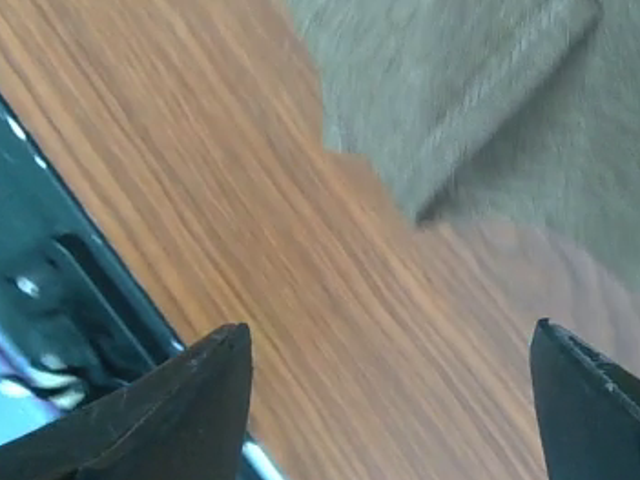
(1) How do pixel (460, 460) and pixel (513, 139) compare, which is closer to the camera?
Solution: pixel (513, 139)
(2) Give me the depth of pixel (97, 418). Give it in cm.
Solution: 9.7 cm
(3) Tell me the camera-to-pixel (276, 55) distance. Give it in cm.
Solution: 22.0 cm
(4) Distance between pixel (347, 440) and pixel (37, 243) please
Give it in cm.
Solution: 16.6 cm
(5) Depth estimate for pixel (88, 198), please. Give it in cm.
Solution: 30.9 cm
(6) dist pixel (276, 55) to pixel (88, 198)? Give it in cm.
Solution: 12.7 cm
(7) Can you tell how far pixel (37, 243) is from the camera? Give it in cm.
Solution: 33.9 cm
